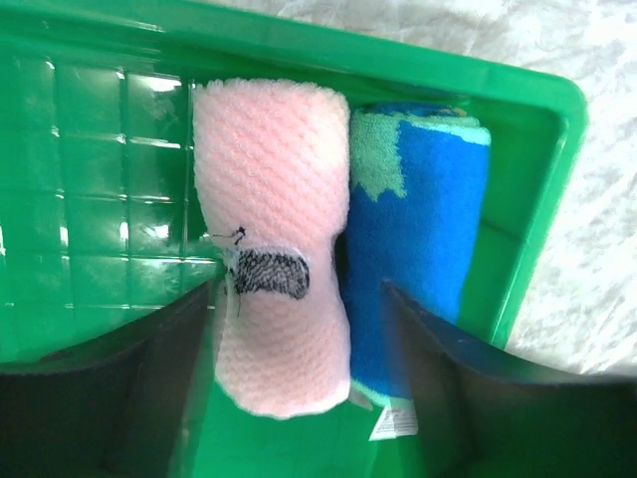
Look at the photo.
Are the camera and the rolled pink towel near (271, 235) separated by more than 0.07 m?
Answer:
Yes
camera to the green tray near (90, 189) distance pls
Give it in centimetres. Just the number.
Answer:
17.3
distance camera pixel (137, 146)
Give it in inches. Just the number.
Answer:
6.7
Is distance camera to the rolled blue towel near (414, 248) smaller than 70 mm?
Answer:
No
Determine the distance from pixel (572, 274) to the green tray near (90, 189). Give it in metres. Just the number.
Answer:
0.290
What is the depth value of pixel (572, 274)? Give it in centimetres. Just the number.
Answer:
25.9
